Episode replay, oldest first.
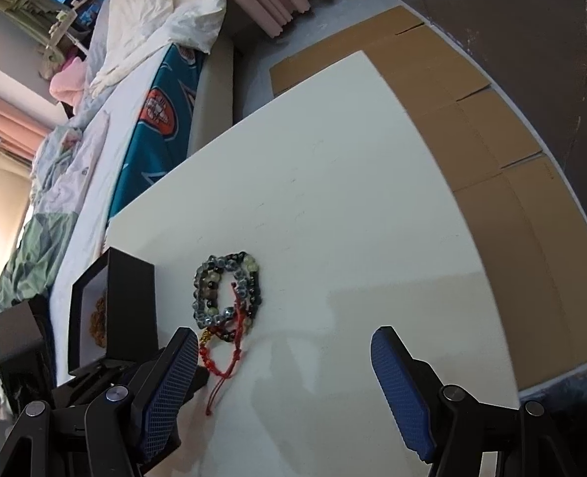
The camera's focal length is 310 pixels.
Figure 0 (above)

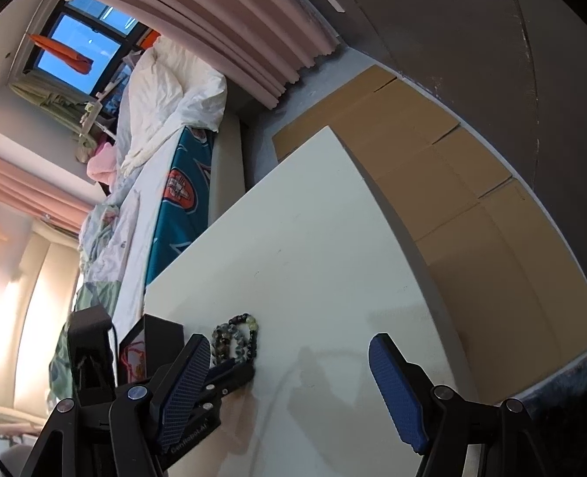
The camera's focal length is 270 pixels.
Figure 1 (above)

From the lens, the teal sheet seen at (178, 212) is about 0.686 metres away.
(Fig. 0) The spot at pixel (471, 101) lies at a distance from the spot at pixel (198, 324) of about 0.830 metres.
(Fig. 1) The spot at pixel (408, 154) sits 0.766 metres from the camera.
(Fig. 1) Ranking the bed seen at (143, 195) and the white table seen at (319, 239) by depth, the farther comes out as the bed.
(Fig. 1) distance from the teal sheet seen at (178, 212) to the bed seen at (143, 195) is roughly 0.313 metres
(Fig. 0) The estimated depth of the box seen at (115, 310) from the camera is 0.241 metres.
